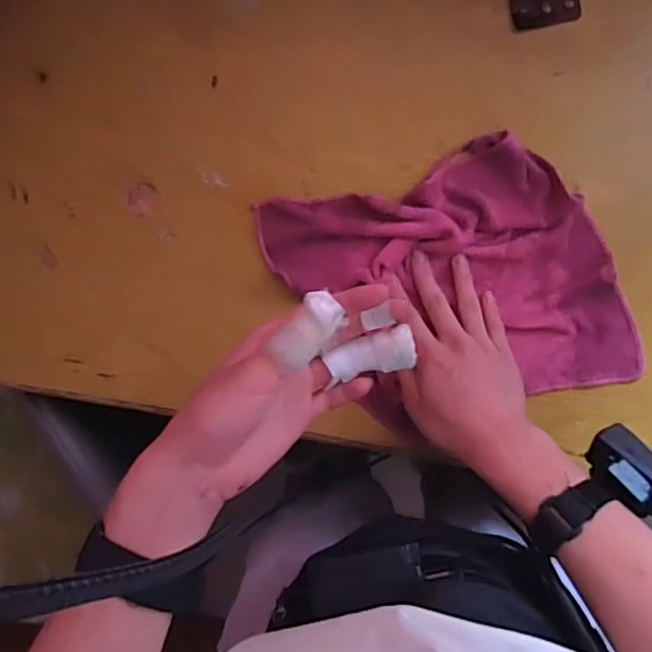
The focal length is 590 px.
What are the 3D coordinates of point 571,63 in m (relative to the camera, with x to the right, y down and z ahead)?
(0.210, -0.225, 0.492)

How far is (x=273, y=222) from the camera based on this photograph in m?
0.523

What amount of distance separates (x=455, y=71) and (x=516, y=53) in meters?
0.053

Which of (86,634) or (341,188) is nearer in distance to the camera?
(86,634)

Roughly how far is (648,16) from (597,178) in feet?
0.447

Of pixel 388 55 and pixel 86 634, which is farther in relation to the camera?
pixel 388 55

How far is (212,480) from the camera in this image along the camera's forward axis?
0.334 metres

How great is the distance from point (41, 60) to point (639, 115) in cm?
54.1

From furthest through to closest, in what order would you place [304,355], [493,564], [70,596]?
[493,564]
[304,355]
[70,596]

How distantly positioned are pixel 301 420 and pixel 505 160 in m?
0.281

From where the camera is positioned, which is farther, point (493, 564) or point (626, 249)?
point (626, 249)

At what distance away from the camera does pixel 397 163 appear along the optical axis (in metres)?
0.520

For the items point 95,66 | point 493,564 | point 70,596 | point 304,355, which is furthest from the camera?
point 95,66

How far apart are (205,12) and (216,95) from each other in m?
0.073

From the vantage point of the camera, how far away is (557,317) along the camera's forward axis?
49.8cm

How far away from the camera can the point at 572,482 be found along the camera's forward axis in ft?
1.262

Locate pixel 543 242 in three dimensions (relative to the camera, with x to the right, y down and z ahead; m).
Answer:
(0.185, -0.072, 0.492)

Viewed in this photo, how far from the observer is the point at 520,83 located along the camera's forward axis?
19.58 inches

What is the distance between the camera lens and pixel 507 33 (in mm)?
492

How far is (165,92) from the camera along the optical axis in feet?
1.759

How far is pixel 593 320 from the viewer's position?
0.495 meters

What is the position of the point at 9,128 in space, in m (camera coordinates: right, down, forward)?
(-0.298, -0.187, 0.552)

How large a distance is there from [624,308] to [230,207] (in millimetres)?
356
